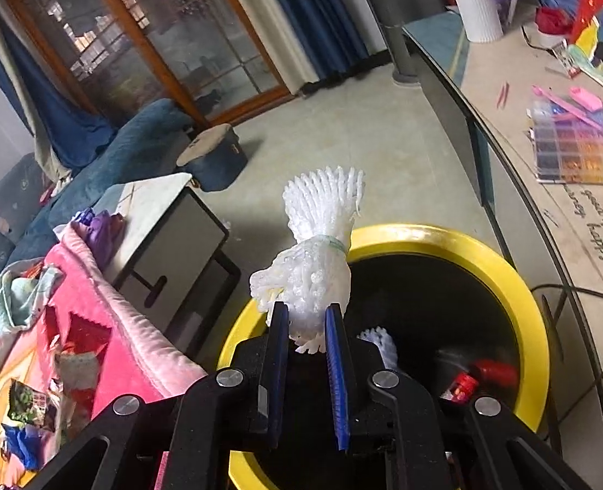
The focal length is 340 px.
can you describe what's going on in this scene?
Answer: a black gripper is holding a bundled white mesh-like item over a round black container with a yellow rim. around it is a room with a cluttered tabletop on the right, a pink cloth with wrappers on the left, and wood-framed glass doors with blue curtains at the back.
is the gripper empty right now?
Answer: no, it's holding something white
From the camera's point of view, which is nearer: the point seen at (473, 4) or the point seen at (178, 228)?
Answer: The point seen at (473, 4).
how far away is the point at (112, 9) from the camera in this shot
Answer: 165.2 cm.
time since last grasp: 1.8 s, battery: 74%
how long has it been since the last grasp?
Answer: 1.8 s
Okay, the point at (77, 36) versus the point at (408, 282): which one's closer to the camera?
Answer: The point at (408, 282).
